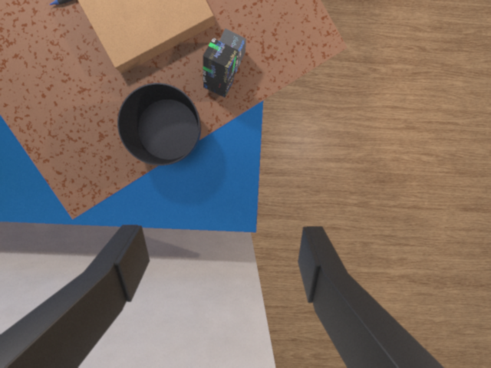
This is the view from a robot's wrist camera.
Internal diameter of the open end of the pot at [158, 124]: 0.14 m
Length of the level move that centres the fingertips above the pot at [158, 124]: 0.17 m
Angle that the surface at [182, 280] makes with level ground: 90°
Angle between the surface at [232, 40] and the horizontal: 0°
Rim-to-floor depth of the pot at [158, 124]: 0.06 m
